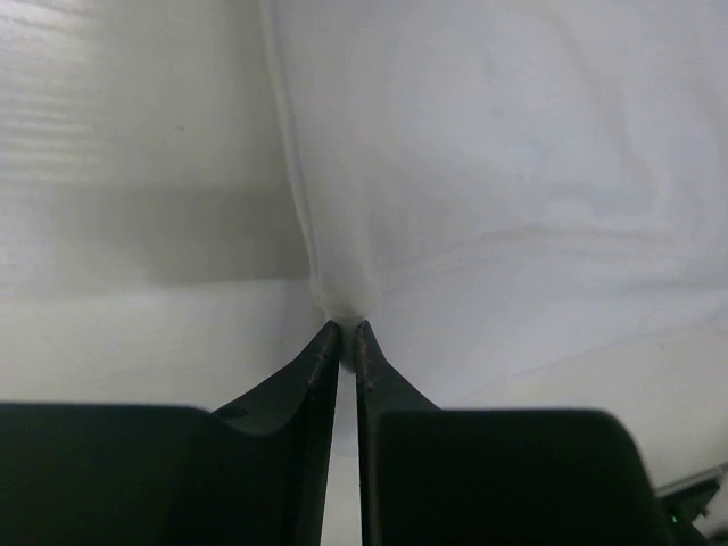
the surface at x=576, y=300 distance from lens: 23.5 cm
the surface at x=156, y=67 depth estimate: 11.7 cm
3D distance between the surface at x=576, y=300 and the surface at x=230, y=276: 17.8 cm
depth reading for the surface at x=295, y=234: 15.6 cm
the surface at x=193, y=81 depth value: 12.2 cm
